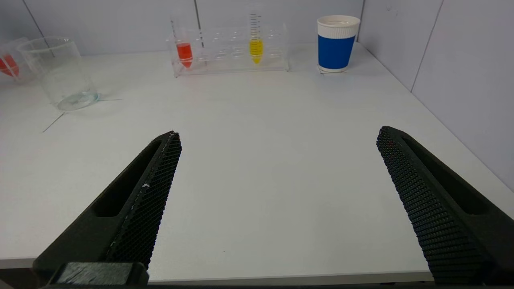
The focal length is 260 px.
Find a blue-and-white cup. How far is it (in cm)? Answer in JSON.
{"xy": [338, 26], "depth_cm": 45.6}
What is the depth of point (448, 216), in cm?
7.6
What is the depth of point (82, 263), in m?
0.06
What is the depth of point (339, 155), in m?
0.33
